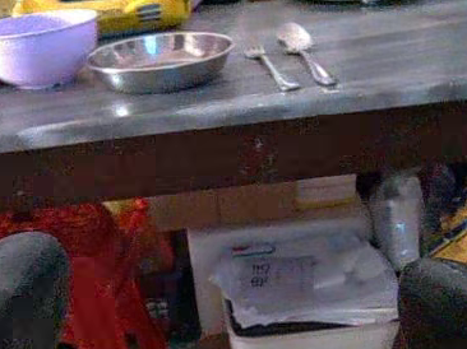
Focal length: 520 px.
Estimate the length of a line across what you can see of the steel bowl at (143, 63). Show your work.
Real size ≈ 13.1 cm
Endpoints: (91, 68), (226, 57)
Size in pixels = √((226 - 91)² + (68 - 57)²) = 135 px
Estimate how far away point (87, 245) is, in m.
0.759
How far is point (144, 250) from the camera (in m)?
1.125
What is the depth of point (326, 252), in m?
0.998
